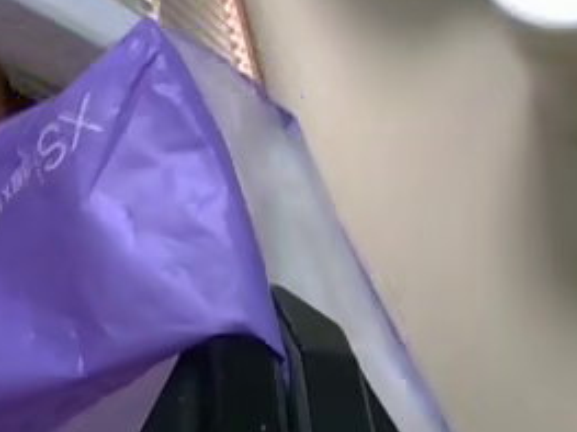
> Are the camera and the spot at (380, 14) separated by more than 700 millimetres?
No
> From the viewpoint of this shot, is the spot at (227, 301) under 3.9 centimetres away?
No
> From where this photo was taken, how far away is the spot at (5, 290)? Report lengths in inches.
4.3 inches.
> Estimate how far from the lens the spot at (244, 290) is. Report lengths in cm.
I'd say 9.2 centimetres.
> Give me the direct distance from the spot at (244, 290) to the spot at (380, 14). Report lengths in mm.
About 270 millimetres, straight-line.
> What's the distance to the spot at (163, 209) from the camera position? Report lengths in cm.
It's about 10.2 centimetres away.
